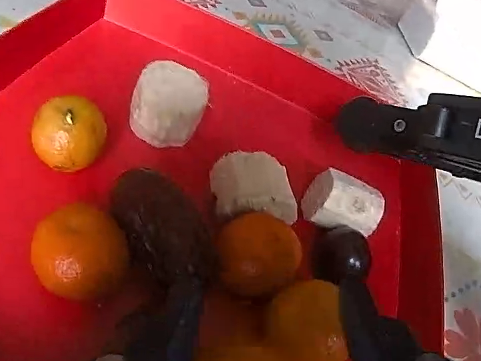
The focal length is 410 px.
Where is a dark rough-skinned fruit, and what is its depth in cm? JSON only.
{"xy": [160, 229], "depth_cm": 13.7}
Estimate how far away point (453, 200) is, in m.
0.277
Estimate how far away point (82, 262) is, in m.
0.118
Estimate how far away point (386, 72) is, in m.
0.373
